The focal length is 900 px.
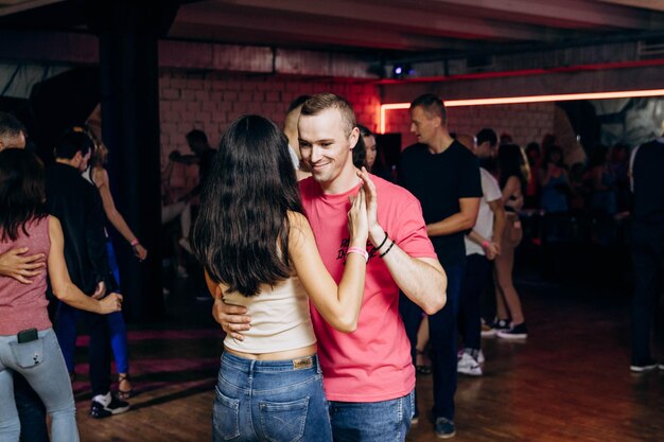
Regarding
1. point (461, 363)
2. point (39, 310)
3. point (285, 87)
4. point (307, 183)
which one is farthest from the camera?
point (285, 87)

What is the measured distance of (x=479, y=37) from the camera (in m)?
10.4

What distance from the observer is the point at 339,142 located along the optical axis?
2316 mm

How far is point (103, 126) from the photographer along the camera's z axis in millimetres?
7668

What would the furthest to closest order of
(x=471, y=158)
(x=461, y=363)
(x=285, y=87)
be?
(x=285, y=87) → (x=461, y=363) → (x=471, y=158)

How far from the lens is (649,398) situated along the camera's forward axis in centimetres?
514

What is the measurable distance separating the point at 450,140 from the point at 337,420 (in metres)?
2.34

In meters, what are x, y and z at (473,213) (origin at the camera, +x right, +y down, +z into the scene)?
(0.69, -0.04, 4.36)

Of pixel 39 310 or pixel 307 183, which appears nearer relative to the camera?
pixel 307 183

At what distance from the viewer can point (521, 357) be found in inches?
242

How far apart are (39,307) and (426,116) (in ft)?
7.12

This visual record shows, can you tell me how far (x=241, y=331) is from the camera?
2217mm

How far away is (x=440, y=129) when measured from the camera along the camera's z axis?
4.43m

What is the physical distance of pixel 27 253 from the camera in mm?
2938

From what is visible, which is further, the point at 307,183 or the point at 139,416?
the point at 139,416

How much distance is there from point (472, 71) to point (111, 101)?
16.3 feet

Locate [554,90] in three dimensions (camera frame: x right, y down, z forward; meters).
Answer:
(2.72, -1.59, 11.01)

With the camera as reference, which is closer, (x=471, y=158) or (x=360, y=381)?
(x=360, y=381)

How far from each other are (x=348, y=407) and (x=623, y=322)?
5.62m

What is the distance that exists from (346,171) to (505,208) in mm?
4699

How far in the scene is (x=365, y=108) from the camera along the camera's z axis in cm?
1295

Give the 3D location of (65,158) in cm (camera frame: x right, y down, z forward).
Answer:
(-129, -30, 435)

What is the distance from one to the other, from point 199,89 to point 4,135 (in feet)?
26.6
